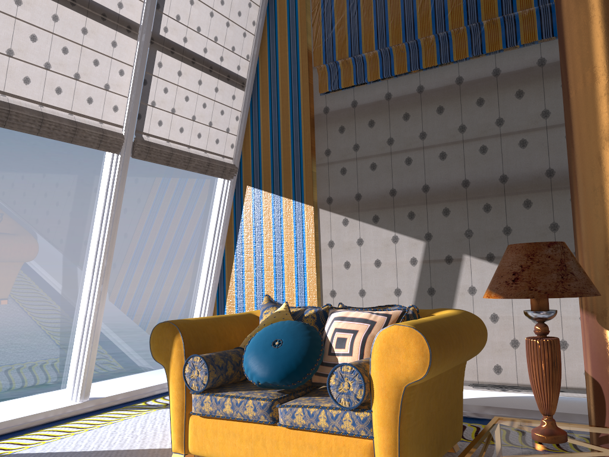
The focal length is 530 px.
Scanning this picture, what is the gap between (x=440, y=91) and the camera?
4.64 meters

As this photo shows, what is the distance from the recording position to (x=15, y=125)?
11.9 feet

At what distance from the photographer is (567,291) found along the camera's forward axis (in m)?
1.96

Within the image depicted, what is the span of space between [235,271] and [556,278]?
13.3 feet

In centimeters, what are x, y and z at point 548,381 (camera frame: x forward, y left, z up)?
(208, -91, -58)

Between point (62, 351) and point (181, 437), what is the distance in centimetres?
2573

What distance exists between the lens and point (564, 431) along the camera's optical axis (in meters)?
2.09

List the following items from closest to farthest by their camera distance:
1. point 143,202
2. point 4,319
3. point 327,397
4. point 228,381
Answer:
point 327,397 → point 228,381 → point 4,319 → point 143,202

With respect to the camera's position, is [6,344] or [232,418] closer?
[232,418]

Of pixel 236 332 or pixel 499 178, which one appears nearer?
pixel 236 332

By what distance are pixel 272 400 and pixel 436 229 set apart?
7.81ft

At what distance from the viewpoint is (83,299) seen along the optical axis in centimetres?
1042

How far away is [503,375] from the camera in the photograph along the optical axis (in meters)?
4.23

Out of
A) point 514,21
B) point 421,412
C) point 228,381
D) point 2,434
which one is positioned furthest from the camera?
point 514,21

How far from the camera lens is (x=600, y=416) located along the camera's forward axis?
7.78 feet

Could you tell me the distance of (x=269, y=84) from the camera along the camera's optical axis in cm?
556

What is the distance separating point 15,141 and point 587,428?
2567 centimetres

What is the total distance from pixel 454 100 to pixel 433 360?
289cm

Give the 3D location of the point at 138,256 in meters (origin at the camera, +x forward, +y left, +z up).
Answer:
(28.20, 9.49, -1.21)

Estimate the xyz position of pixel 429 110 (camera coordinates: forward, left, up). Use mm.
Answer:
(4681, -1004, 1092)

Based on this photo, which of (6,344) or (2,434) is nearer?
(2,434)

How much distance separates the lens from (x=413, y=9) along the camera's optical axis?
4.65 m

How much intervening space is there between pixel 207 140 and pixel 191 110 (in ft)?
1.16
